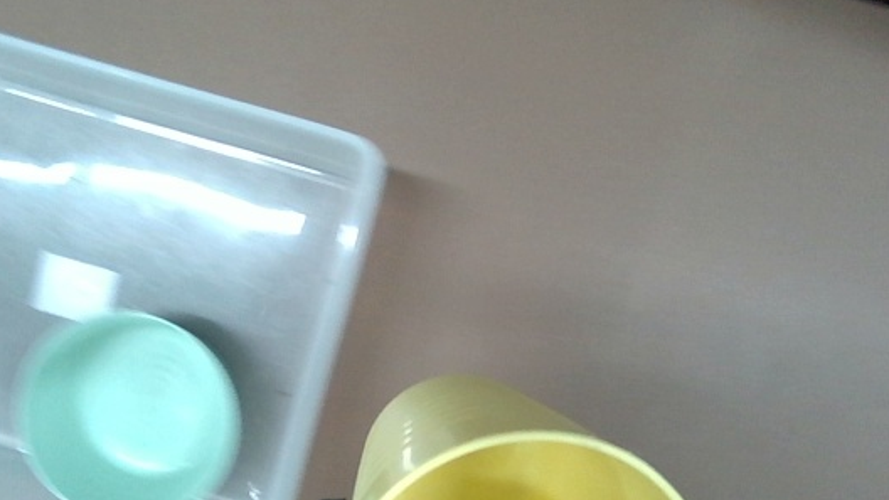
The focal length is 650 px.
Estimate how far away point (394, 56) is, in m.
0.38
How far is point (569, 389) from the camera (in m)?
0.40
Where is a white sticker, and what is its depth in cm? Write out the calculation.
Location: (73, 290)
Edge pixels: (34, 278), (113, 301)
Apparent size = sqrt((113 - 34)**2 + (301 - 278)**2) = 82 px
Real size ~ 5.0 cm
Depth = focal length * real size / apparent size = 650 * 5.0 / 82 = 39.6 cm
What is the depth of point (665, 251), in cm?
39.4
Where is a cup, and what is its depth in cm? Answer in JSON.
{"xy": [125, 403], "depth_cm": 40.2}
